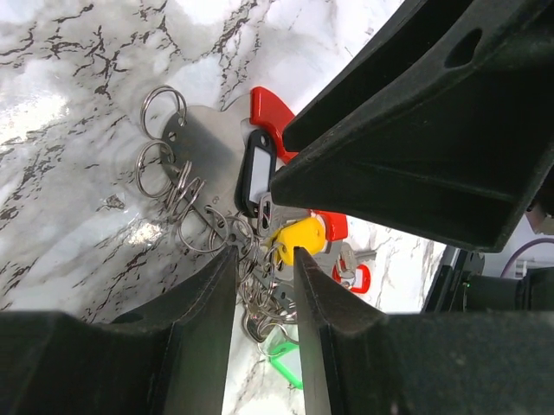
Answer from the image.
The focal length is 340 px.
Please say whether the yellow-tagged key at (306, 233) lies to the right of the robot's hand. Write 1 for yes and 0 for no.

1

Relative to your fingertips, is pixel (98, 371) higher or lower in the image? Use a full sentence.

In the image, pixel (98, 371) appears lower than the fingertips.

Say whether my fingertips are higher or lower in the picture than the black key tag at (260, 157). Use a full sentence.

The fingertips are lower in the picture.

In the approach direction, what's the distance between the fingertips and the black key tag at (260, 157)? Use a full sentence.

The along-axis distance from the fingertips to the black key tag at (260, 157) works out to 2.3 in.

